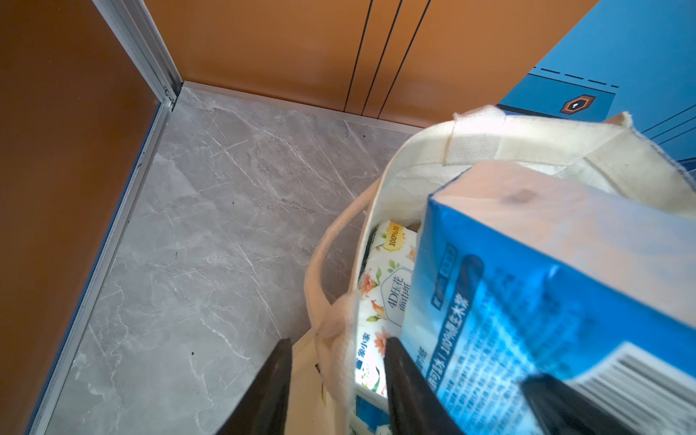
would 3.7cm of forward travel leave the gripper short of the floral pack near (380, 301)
yes
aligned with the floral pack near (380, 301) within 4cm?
no
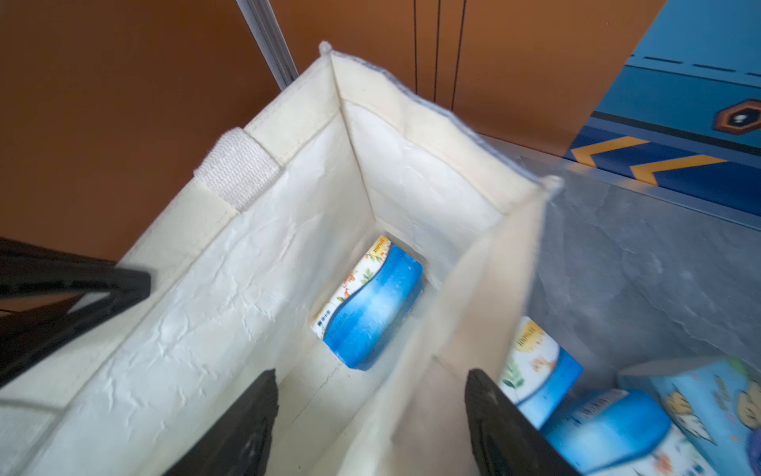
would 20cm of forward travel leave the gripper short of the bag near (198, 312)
no
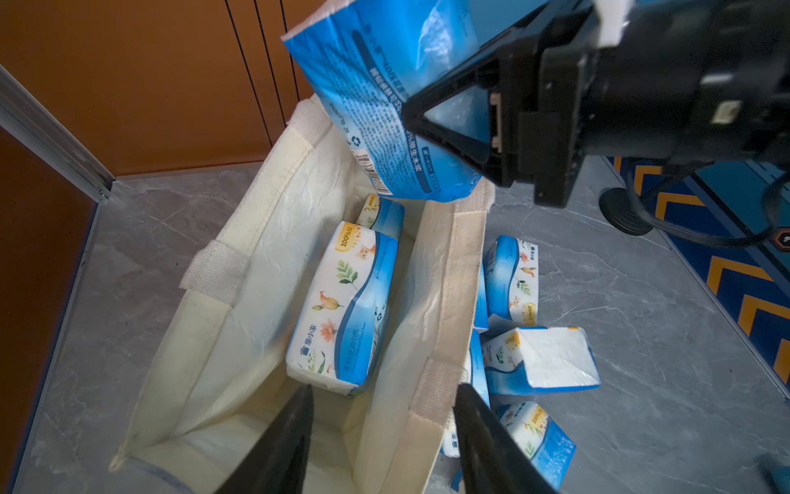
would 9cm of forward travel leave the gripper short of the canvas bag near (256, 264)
yes
